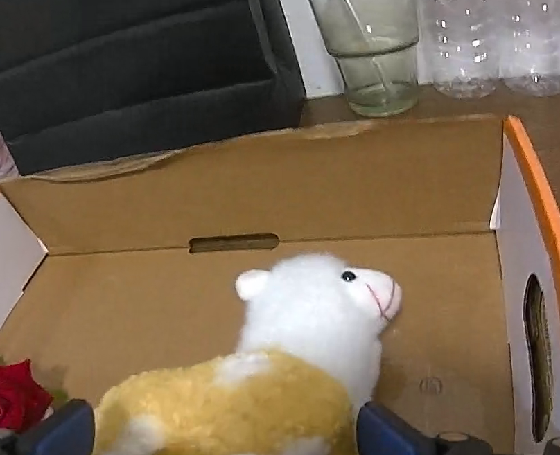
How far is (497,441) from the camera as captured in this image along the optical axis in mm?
175

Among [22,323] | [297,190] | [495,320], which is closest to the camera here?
[495,320]

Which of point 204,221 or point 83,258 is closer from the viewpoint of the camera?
point 204,221

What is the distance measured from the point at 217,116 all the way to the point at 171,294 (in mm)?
153

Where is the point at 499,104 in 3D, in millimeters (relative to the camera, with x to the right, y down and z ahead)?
(181, -104, 391)

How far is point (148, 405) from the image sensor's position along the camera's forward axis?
16.0 centimetres

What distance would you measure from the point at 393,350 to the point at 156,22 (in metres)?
0.273

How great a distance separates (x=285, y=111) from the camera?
38.3 cm

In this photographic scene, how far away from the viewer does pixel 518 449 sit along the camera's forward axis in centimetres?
16.8

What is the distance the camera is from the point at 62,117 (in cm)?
40.5

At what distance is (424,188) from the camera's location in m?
0.262

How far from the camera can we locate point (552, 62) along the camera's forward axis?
38.8 centimetres

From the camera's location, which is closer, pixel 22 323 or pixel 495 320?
pixel 495 320

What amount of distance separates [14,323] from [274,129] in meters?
0.233

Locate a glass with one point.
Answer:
(371, 43)

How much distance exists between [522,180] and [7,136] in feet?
1.359

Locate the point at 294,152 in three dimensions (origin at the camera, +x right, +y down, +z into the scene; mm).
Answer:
(8, -39, 266)

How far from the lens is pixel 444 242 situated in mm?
274
